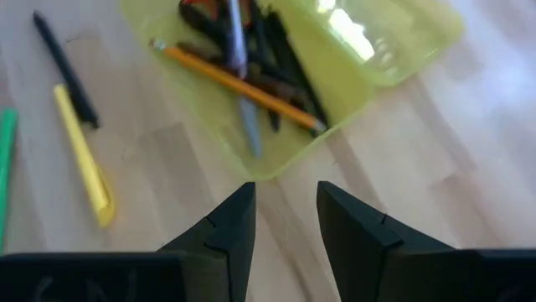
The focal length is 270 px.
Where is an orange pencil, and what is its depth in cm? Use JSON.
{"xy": [190, 61], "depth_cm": 25.6}
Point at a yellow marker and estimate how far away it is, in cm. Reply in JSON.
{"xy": [103, 204], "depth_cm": 21.6}
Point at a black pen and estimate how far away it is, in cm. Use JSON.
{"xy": [85, 110], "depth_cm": 24.3}
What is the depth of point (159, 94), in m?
0.257
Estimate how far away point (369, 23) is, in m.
0.294
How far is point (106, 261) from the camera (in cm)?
3.4
